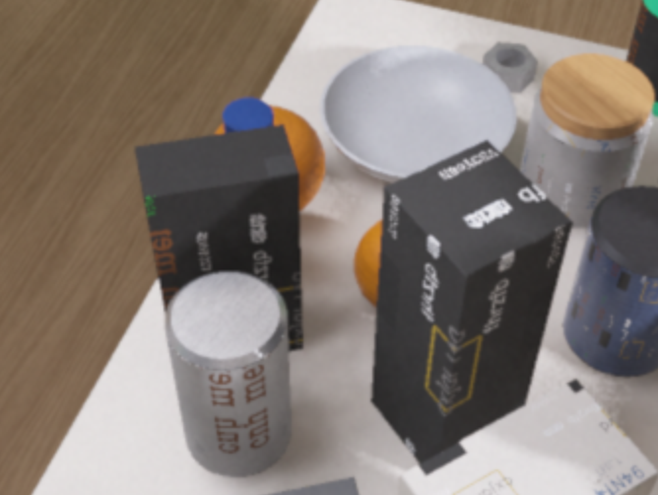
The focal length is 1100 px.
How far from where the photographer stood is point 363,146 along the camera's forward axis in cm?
84.6

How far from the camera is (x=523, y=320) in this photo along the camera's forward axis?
579 mm

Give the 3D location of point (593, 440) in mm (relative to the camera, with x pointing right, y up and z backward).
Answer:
(120, -88, -495)

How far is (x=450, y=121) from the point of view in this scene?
86.7 centimetres

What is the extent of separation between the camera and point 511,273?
536mm

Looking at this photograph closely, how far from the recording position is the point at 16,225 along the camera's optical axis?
1884 millimetres

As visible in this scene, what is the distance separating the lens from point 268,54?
7.167 feet

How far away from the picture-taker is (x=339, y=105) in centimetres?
85.3

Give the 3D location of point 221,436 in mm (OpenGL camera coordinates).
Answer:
(-61, -107, -626)

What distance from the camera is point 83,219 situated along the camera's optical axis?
6.214 ft

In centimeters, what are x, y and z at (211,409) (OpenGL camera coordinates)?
(-6.4, -8.9, -60.5)

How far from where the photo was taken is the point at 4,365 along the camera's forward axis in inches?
66.78
